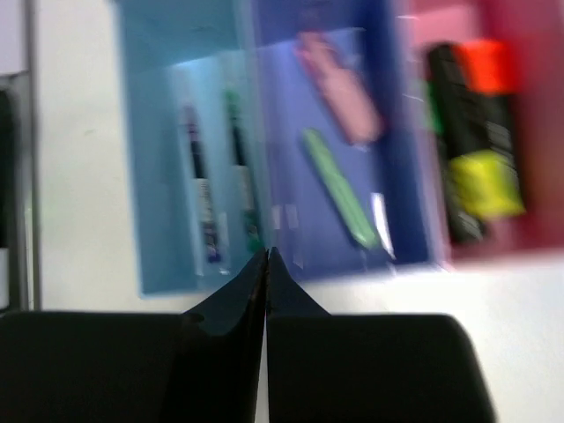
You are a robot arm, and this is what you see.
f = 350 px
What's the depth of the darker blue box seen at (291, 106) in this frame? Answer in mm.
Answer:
237 mm
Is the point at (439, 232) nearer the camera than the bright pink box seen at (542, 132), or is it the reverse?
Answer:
the point at (439, 232)
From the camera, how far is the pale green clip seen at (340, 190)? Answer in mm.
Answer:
209 mm
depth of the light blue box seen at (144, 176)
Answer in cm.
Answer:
19.2 cm
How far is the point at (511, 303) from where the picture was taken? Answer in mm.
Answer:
215 mm
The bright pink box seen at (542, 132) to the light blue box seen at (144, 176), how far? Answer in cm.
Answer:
21.5 cm
